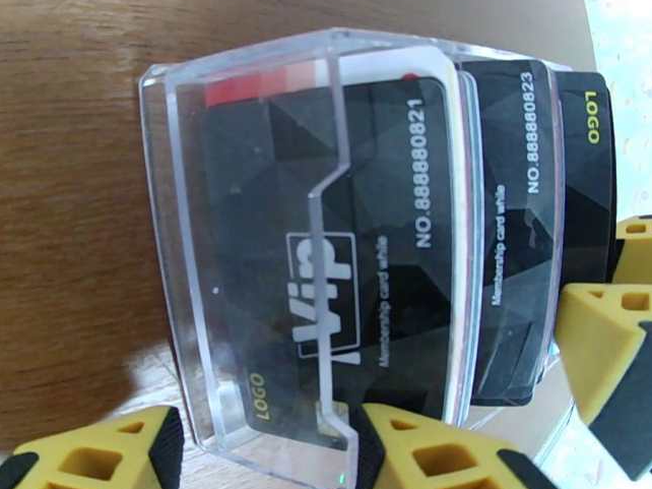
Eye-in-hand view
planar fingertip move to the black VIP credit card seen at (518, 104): Right 4.7 cm; up 6.9 cm
